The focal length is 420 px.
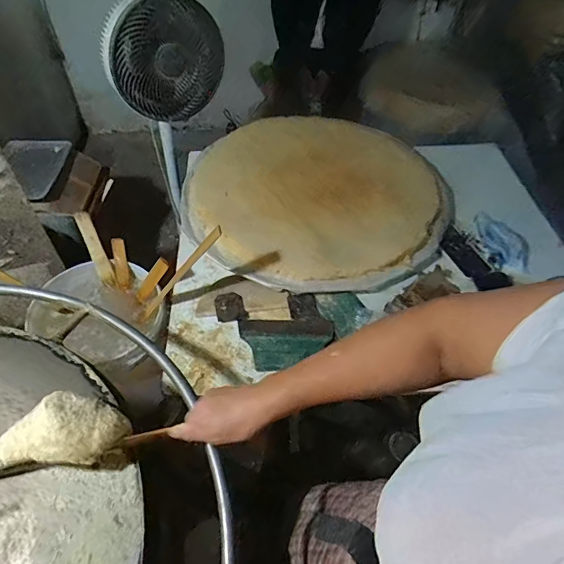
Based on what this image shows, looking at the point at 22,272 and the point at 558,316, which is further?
the point at 22,272

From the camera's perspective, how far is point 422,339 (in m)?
0.433

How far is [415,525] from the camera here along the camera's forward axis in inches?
11.33

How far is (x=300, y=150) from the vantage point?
1.197 m

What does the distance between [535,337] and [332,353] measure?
0.209 metres

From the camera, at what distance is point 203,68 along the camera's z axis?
41.55 inches

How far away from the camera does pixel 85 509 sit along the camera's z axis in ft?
1.563

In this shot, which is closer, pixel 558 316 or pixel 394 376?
pixel 558 316

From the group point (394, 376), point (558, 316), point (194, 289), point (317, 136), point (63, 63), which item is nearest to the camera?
point (558, 316)

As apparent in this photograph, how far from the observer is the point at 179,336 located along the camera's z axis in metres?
0.859

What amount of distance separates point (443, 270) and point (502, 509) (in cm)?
80.6

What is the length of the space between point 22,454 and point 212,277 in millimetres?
565

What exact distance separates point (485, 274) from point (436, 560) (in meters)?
0.865

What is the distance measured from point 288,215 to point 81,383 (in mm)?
655

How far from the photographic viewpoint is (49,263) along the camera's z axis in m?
1.017

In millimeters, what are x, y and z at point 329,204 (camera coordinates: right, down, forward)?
(121, -203, 1096)

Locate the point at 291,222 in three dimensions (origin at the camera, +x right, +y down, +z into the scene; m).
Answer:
(0.021, -0.152, 1.055)

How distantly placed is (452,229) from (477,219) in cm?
5.9

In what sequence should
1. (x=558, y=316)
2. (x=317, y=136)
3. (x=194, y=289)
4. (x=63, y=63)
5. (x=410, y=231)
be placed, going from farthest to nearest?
(x=63, y=63) → (x=317, y=136) → (x=410, y=231) → (x=194, y=289) → (x=558, y=316)

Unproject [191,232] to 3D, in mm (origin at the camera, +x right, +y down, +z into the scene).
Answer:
(-224, -122, 1008)

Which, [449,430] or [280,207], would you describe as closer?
[449,430]

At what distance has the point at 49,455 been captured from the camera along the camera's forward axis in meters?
0.455

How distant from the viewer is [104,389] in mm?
575
